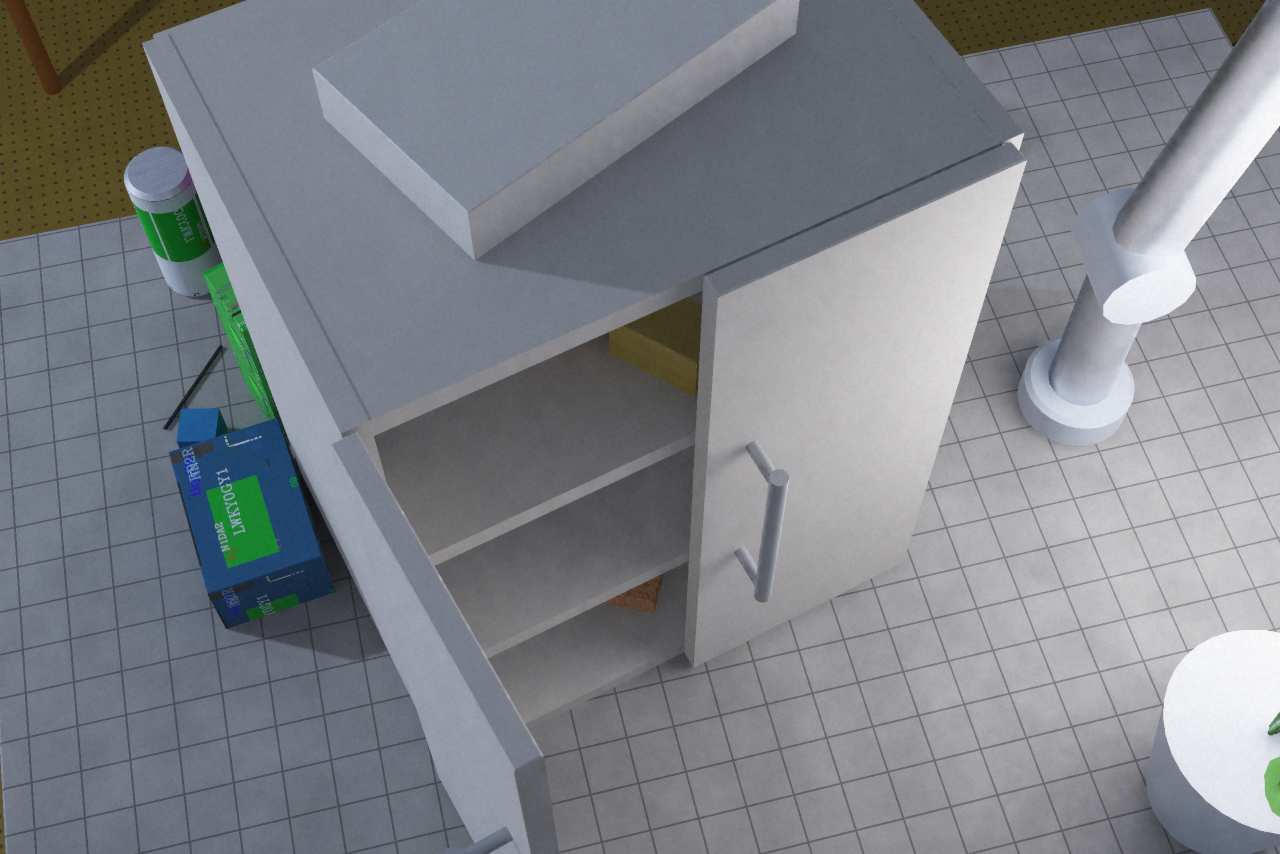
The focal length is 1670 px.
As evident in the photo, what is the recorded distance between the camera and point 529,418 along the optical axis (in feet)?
3.079

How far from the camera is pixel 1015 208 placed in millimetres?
1411

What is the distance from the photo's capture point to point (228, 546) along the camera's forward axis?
3.885ft

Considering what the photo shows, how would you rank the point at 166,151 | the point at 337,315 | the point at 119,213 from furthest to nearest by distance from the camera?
the point at 119,213, the point at 166,151, the point at 337,315

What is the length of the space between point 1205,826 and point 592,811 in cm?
40.4

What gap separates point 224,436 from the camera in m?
1.230

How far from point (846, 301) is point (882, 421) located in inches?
6.49

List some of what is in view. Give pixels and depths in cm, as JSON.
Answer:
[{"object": "can", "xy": [172, 218], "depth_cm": 127.4}]

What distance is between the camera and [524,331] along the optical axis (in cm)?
78.6

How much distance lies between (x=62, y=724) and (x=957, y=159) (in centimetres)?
75.0

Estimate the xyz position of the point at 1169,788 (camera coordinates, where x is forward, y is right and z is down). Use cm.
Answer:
(108.1, 34.3, 23.4)

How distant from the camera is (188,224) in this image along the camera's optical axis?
4.226ft

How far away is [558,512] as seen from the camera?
1.079 m

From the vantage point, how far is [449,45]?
32.56 inches

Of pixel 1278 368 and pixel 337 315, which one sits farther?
pixel 1278 368

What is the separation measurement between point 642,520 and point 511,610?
0.340ft

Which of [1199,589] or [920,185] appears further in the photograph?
[1199,589]

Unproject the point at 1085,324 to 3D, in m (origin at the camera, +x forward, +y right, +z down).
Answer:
(1.193, 0.319, -0.073)
